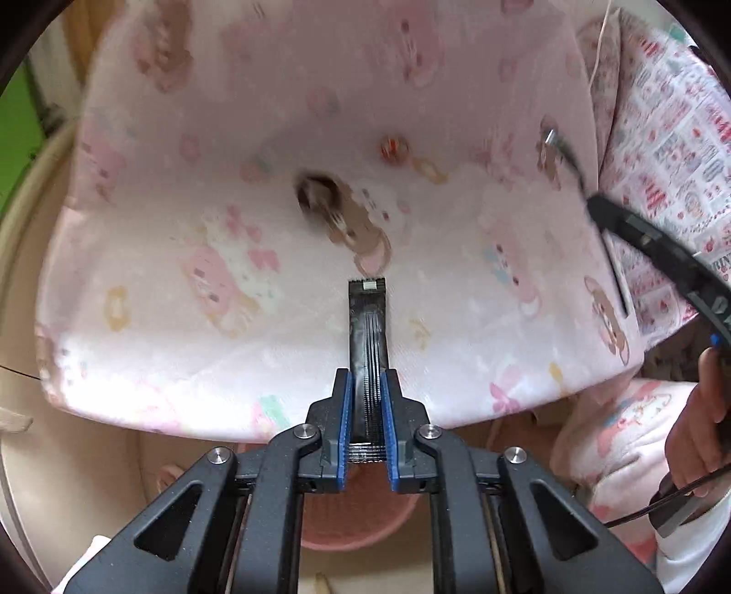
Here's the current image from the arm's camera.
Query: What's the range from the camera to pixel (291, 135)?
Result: 18.6 centimetres
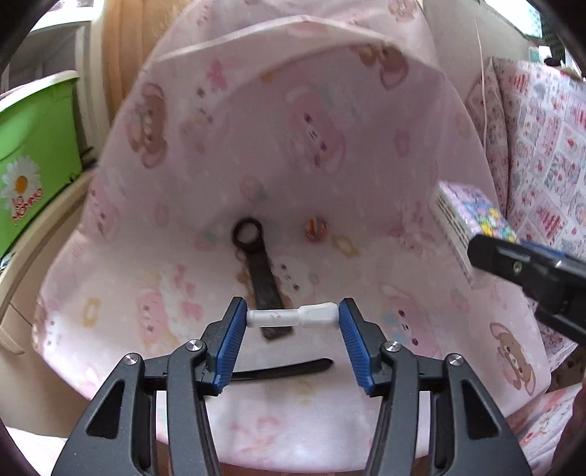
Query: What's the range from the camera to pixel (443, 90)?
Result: 14.6 centimetres
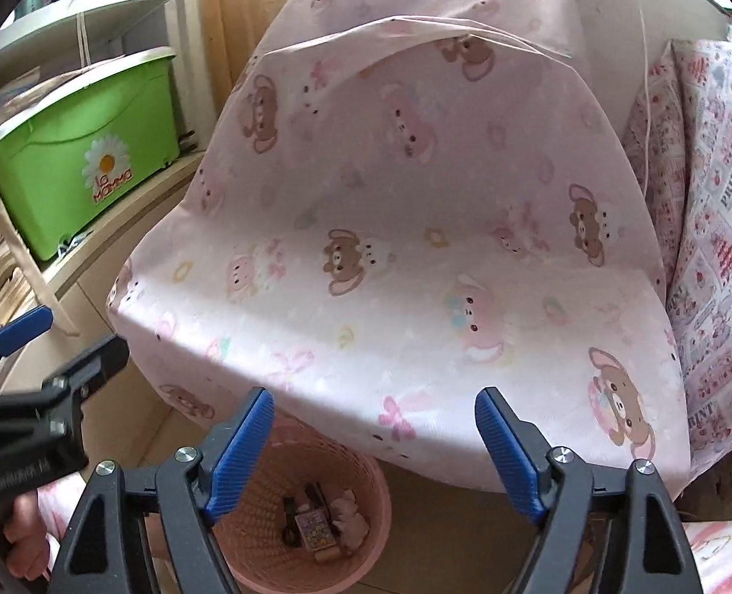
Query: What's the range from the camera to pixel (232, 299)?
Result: 25.7 centimetres
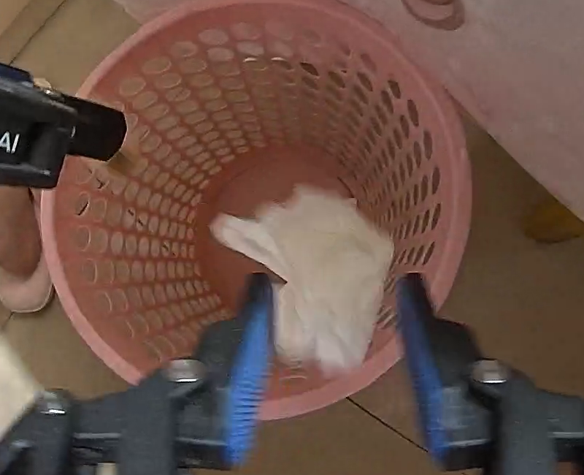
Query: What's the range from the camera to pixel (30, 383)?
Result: 46.0 centimetres
